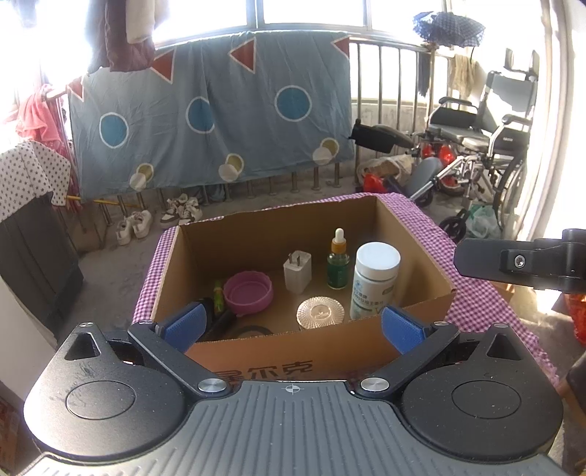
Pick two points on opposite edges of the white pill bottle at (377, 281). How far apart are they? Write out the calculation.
Real size ~ 4.8 cm
Endpoints: (353, 279), (395, 284)
Size in pixels = sqrt((395 - 353)**2 + (284 - 279)**2) = 42 px
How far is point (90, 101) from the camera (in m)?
1.087
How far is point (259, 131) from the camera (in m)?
1.443
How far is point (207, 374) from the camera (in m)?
0.066
